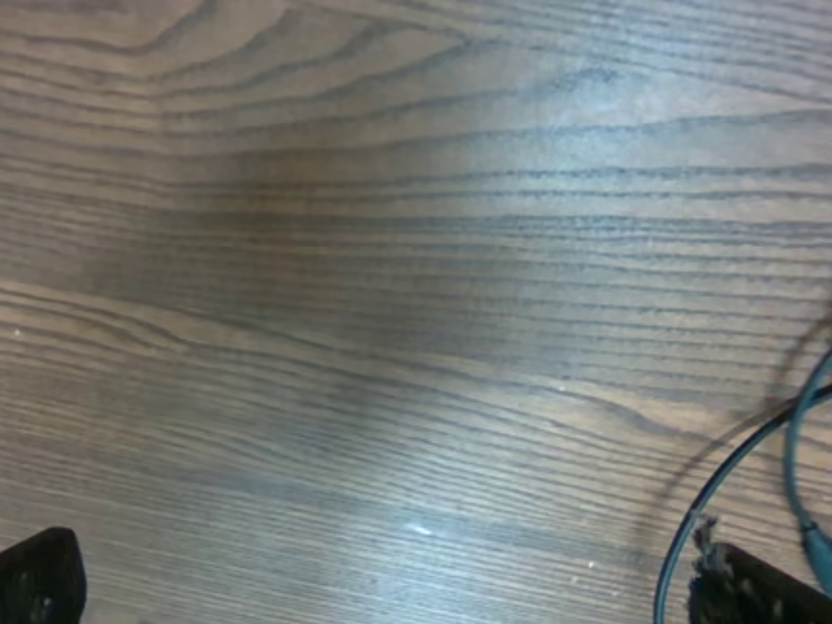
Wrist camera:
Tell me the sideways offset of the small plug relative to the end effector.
Right 19.2 centimetres.
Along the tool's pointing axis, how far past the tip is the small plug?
13.8 centimetres.
